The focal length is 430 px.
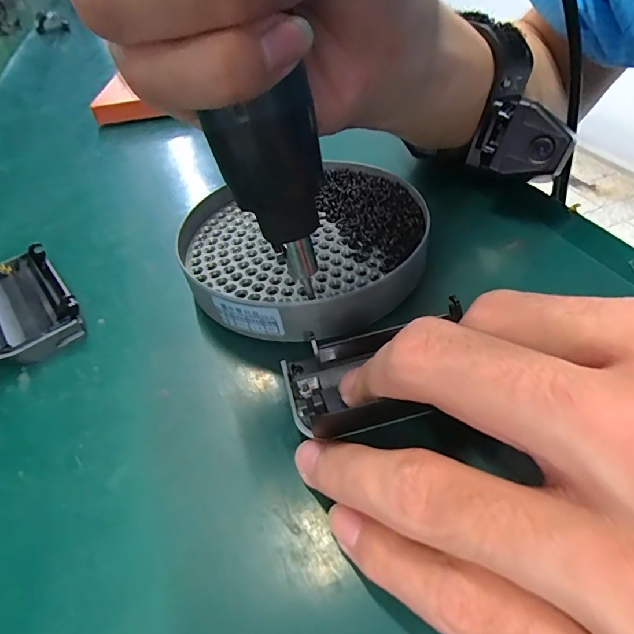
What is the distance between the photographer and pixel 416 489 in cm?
8.9

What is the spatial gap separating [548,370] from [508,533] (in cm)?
2.9

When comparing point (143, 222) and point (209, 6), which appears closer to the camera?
point (209, 6)

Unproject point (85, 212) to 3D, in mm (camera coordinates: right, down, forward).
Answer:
(-145, -66, 271)

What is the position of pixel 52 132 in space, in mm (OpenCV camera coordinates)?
(-237, -165, 387)

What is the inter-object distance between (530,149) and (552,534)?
0.595 ft

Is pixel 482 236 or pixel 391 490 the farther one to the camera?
pixel 482 236

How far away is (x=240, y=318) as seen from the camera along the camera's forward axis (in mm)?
170

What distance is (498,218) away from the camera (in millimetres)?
219

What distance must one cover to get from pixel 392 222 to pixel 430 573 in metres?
0.15

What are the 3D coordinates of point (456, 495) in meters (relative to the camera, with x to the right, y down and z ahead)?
(0.027, 0.035, 0.083)

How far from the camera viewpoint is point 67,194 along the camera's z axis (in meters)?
0.29

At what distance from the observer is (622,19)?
222mm

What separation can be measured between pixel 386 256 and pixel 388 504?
117mm

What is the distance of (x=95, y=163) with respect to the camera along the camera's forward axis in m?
0.33

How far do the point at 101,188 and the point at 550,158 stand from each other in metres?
0.27

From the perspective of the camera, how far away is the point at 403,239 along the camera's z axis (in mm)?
191

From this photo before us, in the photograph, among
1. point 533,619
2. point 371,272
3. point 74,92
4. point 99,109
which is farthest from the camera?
point 74,92

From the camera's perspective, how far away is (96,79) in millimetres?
477

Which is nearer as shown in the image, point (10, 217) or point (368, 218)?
point (368, 218)

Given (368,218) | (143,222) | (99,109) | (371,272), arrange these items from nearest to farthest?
1. (371,272)
2. (368,218)
3. (143,222)
4. (99,109)

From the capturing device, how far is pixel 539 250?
0.20 meters
